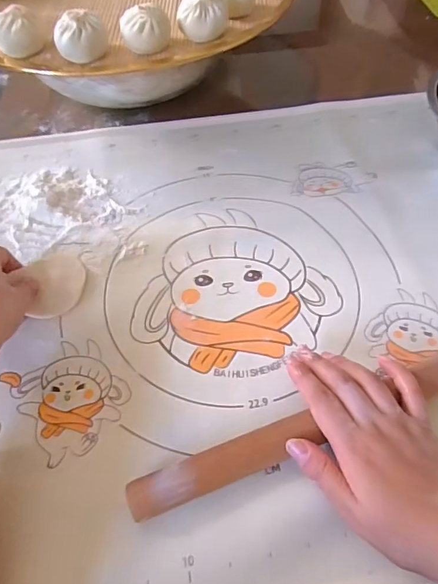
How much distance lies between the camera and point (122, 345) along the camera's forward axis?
0.38 meters

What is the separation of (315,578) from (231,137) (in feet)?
1.43

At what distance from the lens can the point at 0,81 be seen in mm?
604

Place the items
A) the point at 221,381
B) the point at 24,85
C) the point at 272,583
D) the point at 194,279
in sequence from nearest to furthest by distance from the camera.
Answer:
the point at 272,583 → the point at 221,381 → the point at 194,279 → the point at 24,85

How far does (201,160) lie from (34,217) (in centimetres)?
18.8

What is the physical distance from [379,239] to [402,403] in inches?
6.93

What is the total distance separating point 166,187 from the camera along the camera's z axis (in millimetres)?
482

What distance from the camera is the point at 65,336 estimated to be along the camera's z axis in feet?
1.26

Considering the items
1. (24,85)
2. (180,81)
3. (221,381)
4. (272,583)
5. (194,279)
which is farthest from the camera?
(24,85)

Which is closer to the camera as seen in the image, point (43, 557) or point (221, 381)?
point (43, 557)

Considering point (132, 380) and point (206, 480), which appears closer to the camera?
point (206, 480)

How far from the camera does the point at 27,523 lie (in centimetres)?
29.1

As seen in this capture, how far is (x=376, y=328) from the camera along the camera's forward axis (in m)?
0.38

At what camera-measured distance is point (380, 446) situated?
0.920 ft

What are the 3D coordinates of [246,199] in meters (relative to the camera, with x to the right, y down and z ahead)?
(0.029, -0.097, 0.469)

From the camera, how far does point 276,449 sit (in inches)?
11.94

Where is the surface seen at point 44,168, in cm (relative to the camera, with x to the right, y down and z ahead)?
(-19.3, -13.7, 50.0)

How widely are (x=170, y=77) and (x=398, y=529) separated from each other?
467mm

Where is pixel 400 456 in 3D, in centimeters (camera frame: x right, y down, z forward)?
(11.1, 10.1, 27.6)

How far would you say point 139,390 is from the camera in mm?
354

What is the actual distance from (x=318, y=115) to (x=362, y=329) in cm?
29.6

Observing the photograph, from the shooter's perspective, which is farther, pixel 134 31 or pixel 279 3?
pixel 279 3

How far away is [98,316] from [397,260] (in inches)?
10.89
